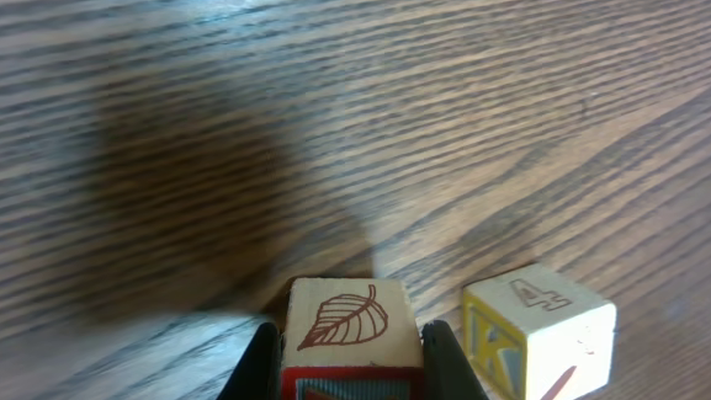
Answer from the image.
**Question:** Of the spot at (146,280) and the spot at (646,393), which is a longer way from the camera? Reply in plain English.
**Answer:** Between the spot at (146,280) and the spot at (646,393), the more distant from the lens is the spot at (646,393).

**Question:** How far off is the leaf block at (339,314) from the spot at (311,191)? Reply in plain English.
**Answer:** The estimated distance from the leaf block at (339,314) to the spot at (311,191) is 3.2 centimeters.

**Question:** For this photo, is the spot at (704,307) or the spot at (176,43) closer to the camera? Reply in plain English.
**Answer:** Comparing the spot at (704,307) with the spot at (176,43), the nearer to the camera is the spot at (176,43).

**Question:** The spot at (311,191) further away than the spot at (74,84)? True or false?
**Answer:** True.

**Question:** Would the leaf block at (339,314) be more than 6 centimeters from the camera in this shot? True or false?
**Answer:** True.

